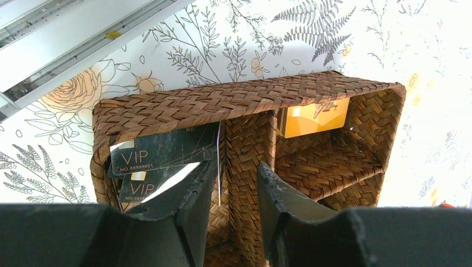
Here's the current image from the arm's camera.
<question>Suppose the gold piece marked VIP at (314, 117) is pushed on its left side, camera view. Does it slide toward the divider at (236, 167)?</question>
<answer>No</answer>
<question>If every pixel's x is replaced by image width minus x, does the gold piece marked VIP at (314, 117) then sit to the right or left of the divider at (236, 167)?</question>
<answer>Left</answer>
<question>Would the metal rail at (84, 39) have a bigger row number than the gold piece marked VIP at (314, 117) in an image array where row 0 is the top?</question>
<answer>No</answer>
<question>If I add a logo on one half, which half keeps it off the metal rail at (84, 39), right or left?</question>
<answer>Right</answer>
